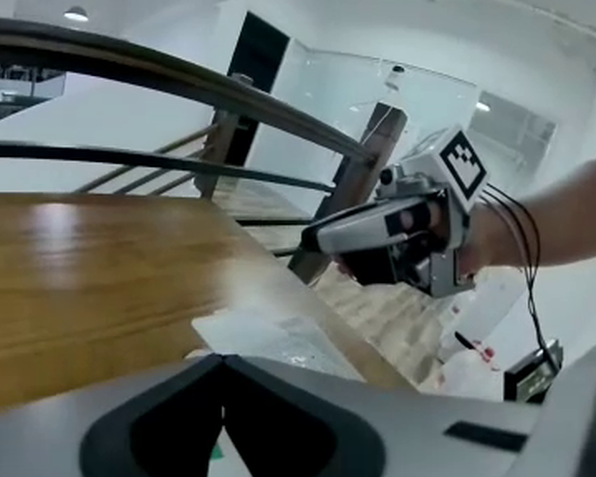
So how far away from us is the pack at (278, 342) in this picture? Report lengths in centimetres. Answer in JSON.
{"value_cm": 23.4}
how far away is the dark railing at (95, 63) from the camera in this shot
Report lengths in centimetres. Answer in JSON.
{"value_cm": 29.2}
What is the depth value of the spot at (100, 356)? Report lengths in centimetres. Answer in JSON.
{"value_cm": 15.9}
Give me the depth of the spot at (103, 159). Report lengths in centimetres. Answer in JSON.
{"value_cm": 40.9}
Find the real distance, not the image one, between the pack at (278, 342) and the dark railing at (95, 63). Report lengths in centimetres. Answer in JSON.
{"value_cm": 53.8}
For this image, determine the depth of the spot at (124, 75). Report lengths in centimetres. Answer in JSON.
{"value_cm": 34.9}
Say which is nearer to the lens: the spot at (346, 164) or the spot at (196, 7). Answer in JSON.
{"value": "spot at (346, 164)"}
